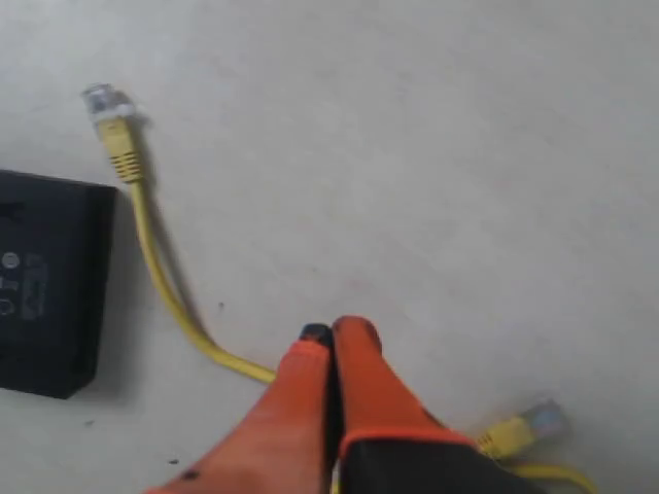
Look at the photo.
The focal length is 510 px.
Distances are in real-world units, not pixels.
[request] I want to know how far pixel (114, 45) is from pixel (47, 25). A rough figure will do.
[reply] 31 mm
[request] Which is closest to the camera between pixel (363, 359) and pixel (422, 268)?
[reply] Pixel (363, 359)
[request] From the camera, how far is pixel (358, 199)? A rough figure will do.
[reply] 218 mm
